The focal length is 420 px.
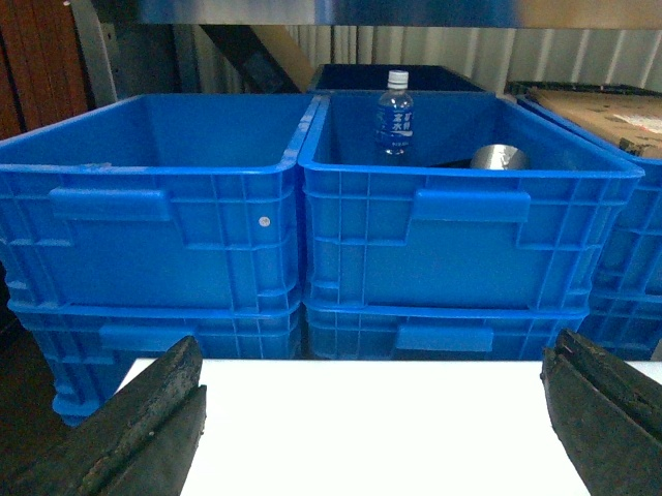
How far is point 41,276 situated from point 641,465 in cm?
49.9

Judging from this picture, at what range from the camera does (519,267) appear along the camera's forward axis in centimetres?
42.0

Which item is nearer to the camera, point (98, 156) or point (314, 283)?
point (314, 283)

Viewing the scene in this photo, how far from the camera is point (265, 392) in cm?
41.7

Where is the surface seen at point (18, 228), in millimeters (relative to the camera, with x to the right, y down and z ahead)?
(-304, -28, 394)

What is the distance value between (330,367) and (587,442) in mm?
374

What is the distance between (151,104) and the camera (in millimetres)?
696

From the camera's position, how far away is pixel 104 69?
2.378 feet

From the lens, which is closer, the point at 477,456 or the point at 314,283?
the point at 477,456

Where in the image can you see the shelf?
(310,9)

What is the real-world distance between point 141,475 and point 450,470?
0.33m

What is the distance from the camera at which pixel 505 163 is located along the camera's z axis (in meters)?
0.56

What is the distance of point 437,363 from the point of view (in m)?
0.45

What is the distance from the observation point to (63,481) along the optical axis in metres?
0.07

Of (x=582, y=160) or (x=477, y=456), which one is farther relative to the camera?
(x=582, y=160)

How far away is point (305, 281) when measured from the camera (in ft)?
1.53

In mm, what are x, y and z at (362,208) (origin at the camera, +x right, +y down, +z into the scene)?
(22, -47, 390)

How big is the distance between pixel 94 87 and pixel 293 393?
2.101 feet
